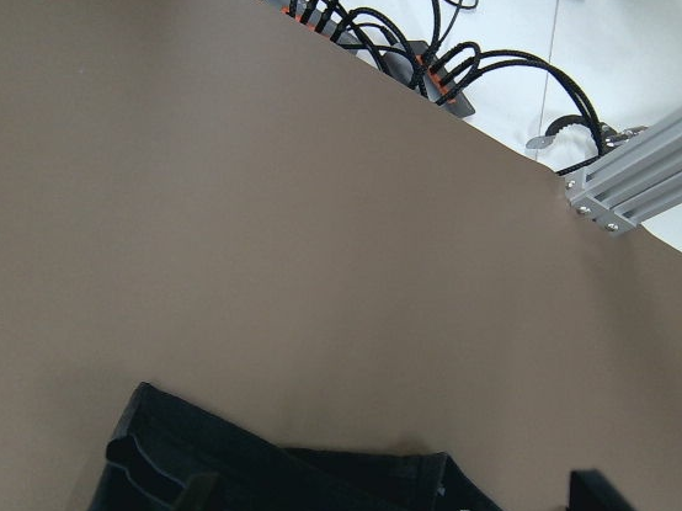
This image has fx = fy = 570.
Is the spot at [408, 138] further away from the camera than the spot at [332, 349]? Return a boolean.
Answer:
True
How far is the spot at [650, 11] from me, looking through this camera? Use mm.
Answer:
903
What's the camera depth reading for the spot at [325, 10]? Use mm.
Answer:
525
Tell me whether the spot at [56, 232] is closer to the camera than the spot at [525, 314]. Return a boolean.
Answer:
True
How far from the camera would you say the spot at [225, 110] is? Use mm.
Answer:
406
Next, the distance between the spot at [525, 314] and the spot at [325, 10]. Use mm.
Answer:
321
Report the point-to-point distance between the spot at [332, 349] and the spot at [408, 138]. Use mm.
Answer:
195
